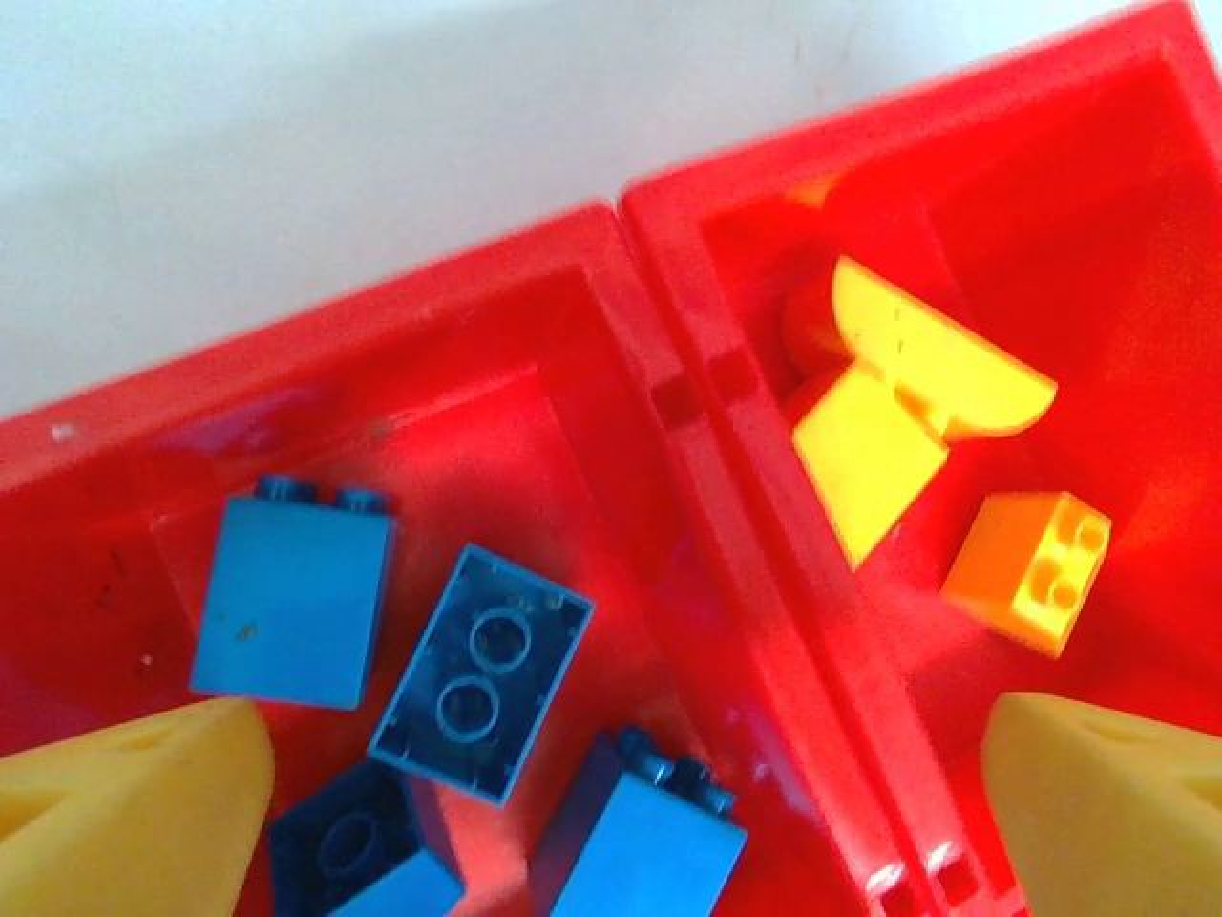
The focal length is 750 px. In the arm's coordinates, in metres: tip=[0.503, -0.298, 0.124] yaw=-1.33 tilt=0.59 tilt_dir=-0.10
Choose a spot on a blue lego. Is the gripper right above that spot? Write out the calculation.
Blue lego: at (461, 725)
Going straight down, the gripper lands at: (552, 650)
Gap right in the image: about -0.020 m
Gap up in the image: about -0.015 m
Image right, in the arm's axes = (cos(yaw), sin(yaw)) = (cos(-1.33), sin(-1.33)) = (0.238, -0.971)
Image up, in the arm's axes = (-sin(yaw), cos(yaw)) = (0.971, 0.238)
Move = gap right * image right + gap up * image up = -0.020 * (0.238, -0.971) + (-0.015) * (0.971, 0.238) = (-0.019, 0.016) m
Goal = tip + move = (0.503, -0.298) + (-0.019, 0.016) = (0.484, -0.282) m
Distance to move = sqrt((-0.019)^2 + 0.016^2) = 0.025 m
Lined up (within 0.02 m)? 0.025 >= 0.02, so no
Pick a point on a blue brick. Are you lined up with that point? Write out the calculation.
Blue brick: at (363, 849)
Going straight down, the gripper lands at: (552, 650)
Gap right in the image: about -0.039 m
Gap up in the image: about -0.036 m
Image right, in the arm's axes = (cos(yaw), sin(yaw)) = (cos(-1.33), sin(-1.33)) = (0.238, -0.971)
Image up, in the arm's axes = (-sin(yaw), cos(yaw)) = (0.971, 0.238)
Move = gap right * image right + gap up * image up = -0.039 * (0.238, -0.971) + (-0.036) * (0.971, 0.238) = (-0.044, 0.029) m
Goal = tip + move = (0.503, -0.298) + (-0.044, 0.029) = (0.459, -0.269) m
Distance to move = sqrt((-0.044)^2 + 0.029^2) = 0.053 m
Lined up (within 0.02 m)? 0.053 >= 0.02, so no
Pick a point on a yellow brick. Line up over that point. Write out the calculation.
Yellow brick: at (1028, 558)
Going straight down, the gripper lands at: (552, 650)
Gap right in the image: about 0.115 m
Gap up in the image: about 0.018 m
Image right, in the arm's axes = (cos(yaw), sin(yaw)) = (cos(-1.33), sin(-1.33)) = (0.238, -0.971)
Image up, in the arm's axes = (-sin(yaw), cos(yaw)) = (0.971, 0.238)
Move = gap right * image right + gap up * image up = 0.115 * (0.238, -0.971) + 0.018 * (0.971, 0.238) = (0.045, -0.107) m
Goal = tip + move = (0.503, -0.298) + (0.045, -0.107) = (0.548, -0.405) m
Distance to move = sqrt(0.045^2 + (-0.107)^2) = 0.116 m
Lined up already (within 0.02 m)? 0.116 >= 0.02, so no
